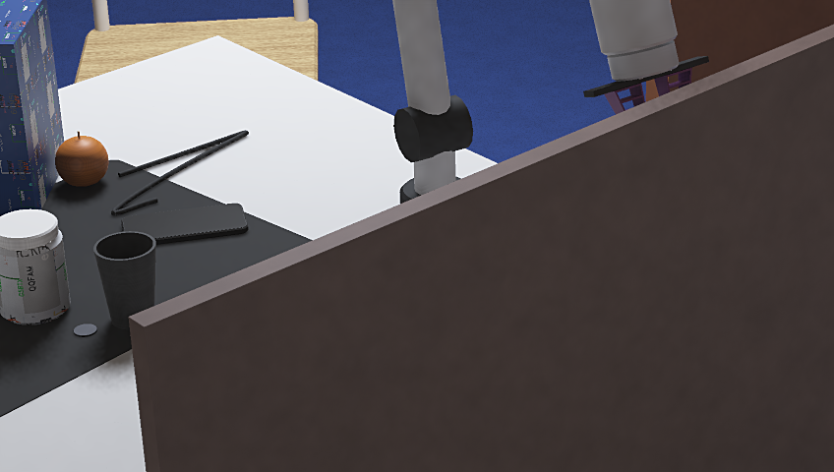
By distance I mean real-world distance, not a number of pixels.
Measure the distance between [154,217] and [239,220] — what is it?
101 millimetres

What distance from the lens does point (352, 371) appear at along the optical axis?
1.66 m

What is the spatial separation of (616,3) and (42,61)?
853mm

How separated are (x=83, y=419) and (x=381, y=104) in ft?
9.11

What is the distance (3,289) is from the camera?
7.469 ft

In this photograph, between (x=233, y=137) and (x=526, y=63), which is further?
(x=526, y=63)

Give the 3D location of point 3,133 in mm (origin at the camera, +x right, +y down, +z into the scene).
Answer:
(-476, -118, 2467)

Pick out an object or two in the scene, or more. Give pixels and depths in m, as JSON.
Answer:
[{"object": "cup", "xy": [127, 273], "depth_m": 2.237}]

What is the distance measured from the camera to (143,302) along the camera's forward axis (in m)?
2.26

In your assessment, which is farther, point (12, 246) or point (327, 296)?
point (12, 246)

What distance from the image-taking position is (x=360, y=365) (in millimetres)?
1661

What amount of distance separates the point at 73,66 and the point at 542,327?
11.422 feet

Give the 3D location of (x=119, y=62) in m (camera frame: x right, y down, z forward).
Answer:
(-0.546, -0.319, 3.934)

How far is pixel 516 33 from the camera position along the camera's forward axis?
519.3 cm

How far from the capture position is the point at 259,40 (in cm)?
400.2

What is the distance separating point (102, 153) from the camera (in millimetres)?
2570

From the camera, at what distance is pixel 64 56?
16.958ft

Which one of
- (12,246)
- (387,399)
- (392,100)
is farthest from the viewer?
(392,100)
